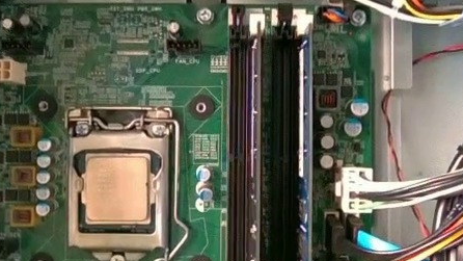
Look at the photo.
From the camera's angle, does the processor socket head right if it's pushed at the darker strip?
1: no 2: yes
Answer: 2
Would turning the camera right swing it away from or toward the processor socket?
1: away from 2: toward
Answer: 1
